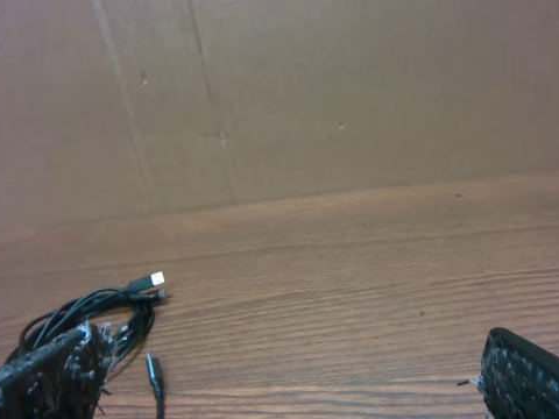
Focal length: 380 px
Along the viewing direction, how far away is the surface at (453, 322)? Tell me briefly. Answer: The camera sees the surface at (453, 322) at a depth of 33 cm.
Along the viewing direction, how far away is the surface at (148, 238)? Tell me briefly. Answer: The camera sees the surface at (148, 238) at a depth of 61 cm.
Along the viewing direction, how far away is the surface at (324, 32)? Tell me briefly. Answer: The camera sees the surface at (324, 32) at a depth of 54 cm.
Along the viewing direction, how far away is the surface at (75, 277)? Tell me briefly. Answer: The camera sees the surface at (75, 277) at a depth of 53 cm.
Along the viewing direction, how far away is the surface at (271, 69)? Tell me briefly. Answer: The camera sees the surface at (271, 69) at a depth of 57 cm.
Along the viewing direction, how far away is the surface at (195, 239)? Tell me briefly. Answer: The camera sees the surface at (195, 239) at a depth of 58 cm.
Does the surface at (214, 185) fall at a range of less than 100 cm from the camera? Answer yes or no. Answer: Yes.
